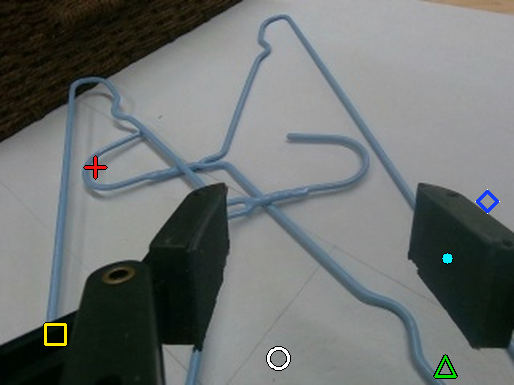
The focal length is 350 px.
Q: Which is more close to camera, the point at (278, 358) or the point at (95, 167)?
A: The point at (278, 358).
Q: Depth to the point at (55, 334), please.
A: 6.6 cm.
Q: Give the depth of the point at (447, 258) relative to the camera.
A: 8.2 cm.
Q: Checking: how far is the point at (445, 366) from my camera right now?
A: 14.0 cm.
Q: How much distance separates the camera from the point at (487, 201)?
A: 18.6 cm.
